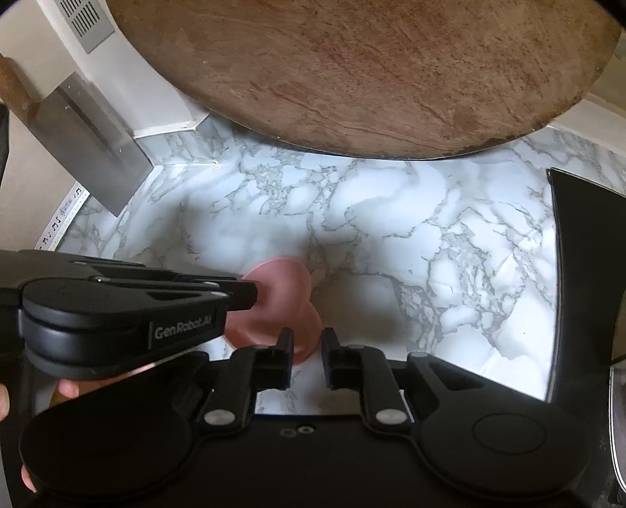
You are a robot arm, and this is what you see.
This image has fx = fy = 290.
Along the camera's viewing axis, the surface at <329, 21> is 0.139 metres out.
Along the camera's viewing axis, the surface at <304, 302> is 0.169 metres out.
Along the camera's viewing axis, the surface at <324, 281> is 0.206 metres out.
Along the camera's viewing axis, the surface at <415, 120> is 0.197 metres out.
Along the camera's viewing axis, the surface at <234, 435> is 0.051 metres out.
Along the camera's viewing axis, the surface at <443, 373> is 0.077 metres out.
